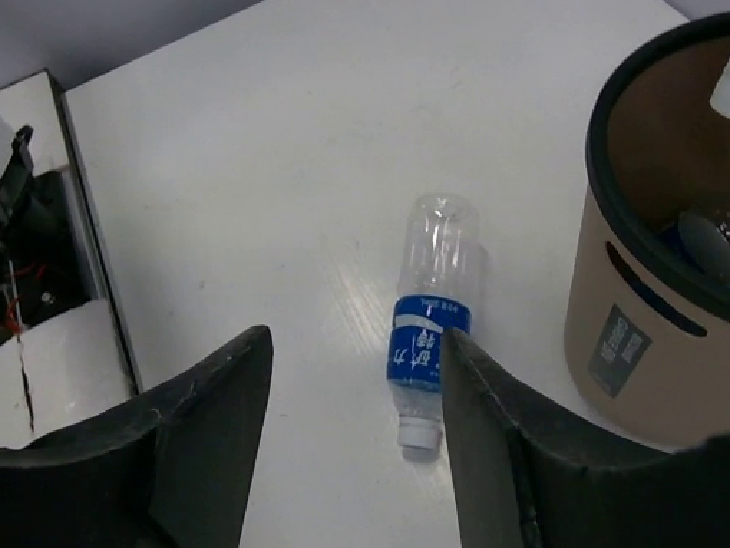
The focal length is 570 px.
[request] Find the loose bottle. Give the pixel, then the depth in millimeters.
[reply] (432, 314), 441 millimeters
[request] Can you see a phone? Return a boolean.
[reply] False
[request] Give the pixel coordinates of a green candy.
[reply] No green candy visible.
